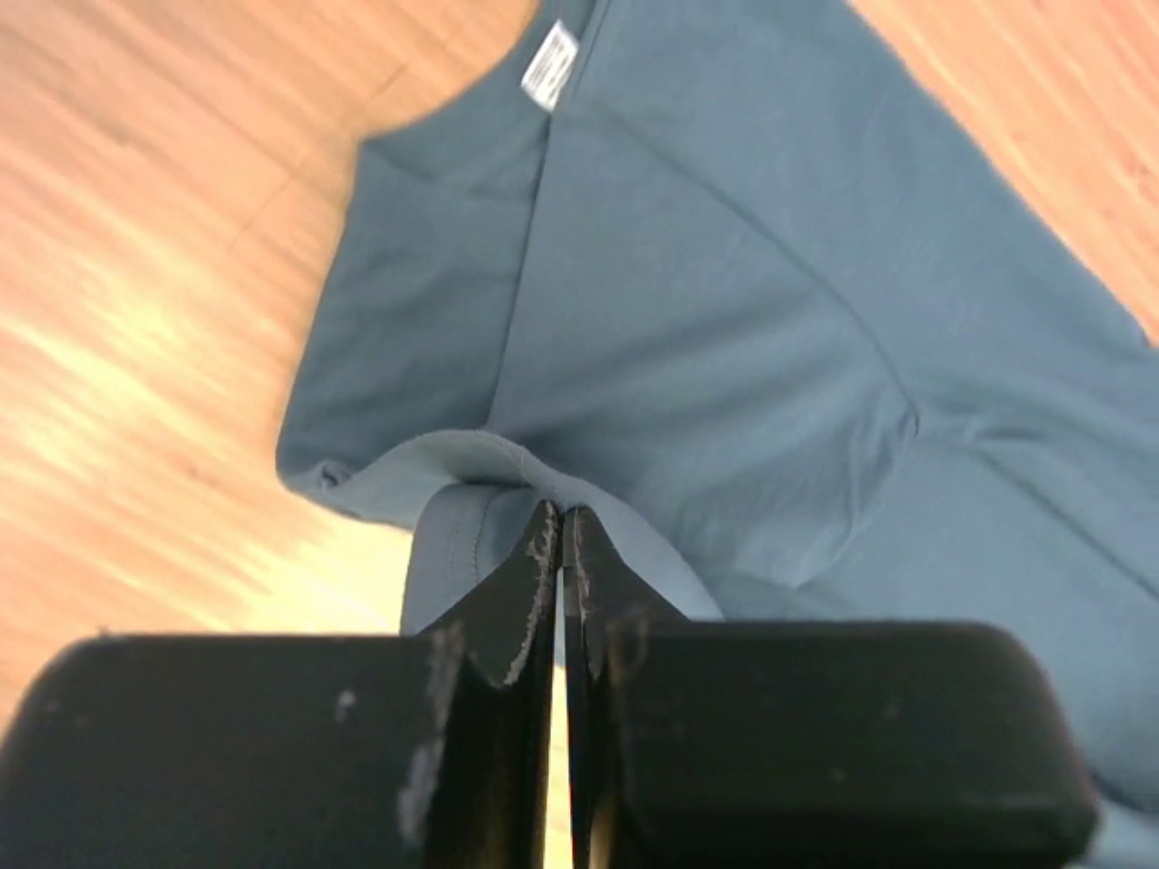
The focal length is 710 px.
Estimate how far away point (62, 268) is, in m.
0.255
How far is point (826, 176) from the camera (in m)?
0.315
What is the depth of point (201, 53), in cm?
25.4
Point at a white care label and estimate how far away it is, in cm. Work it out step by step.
Pixel: (549, 71)
Endpoints: (534, 100), (568, 32)
Size in pixels = sqrt((568 - 534)^2 + (100 - 32)^2) = 76 px
Real size ≈ 2.9 cm
Distance from the camera = focal length * real size / size in pixels = 710 * 2.9 / 76 = 27.1 cm
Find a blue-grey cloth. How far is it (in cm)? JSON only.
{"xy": [730, 303], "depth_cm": 31.1}
